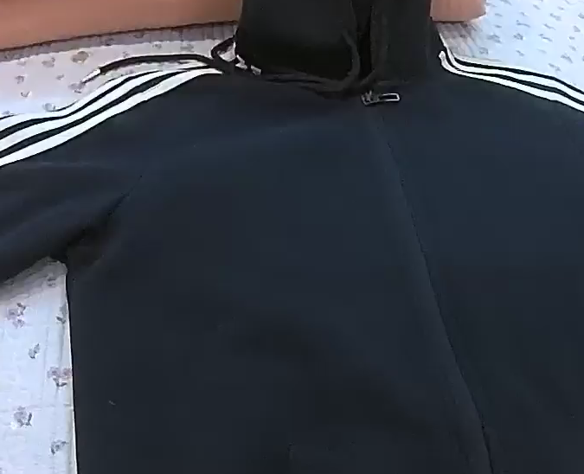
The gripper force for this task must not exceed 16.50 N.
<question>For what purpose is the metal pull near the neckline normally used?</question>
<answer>It is normally used to open and close the zip.</answer>
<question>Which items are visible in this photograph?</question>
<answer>A dark hooded jacket, a floral-patterned cloth and a pinkish-orange object.</answer>
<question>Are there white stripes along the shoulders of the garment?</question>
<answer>Yes, there are.</answer>
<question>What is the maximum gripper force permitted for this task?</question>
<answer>16.50 N</answer>
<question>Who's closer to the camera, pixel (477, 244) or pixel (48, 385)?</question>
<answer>pixel (48, 385)</answer>
